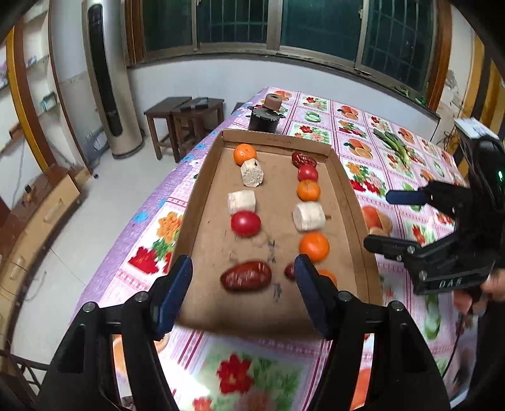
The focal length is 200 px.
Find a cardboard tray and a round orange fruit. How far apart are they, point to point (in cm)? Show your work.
Cardboard tray: at (264, 313), depth ≈ 16.7 cm
Round orange fruit: at (244, 151), depth ≈ 29.0 cm
Gap across the image ≈ 18.7 cm
Depth gap = 29.0 − 16.7 = 12.3 cm
Total distance = √(gap across the image² + depth gap²) = √(18.7² + 12.3²) = 22.4 cm
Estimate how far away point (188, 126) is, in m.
1.593
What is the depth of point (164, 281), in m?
0.085
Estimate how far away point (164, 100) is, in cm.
138.9
